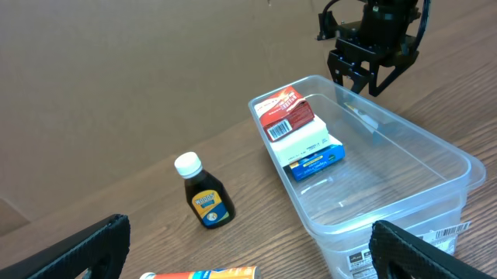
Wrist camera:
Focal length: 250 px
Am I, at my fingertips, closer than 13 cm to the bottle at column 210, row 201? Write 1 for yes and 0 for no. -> 0
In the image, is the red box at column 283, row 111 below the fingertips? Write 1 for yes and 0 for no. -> 0.
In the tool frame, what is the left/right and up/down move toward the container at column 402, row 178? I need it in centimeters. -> Aligning the claw with the container at column 402, row 178 in gripper coordinates takes 17 cm right and 9 cm down.
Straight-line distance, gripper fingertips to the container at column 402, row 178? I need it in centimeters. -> The container at column 402, row 178 is located 25 cm from the end effector's fingertips.
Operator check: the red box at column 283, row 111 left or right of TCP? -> From the hand's current position, the red box at column 283, row 111 is to the right.
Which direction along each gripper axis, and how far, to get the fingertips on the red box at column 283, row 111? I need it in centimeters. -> The fingertips will meet the red box at column 283, row 111 after a gripper-frame move of 5 cm right, 4 cm down and 26 cm forward.
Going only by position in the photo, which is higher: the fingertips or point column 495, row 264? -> The fingertips are higher in the photo.
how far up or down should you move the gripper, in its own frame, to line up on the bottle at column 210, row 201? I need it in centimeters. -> The up/down move of the end effector in its own frame that lines it up with the bottle at column 210, row 201 is 14 cm down.
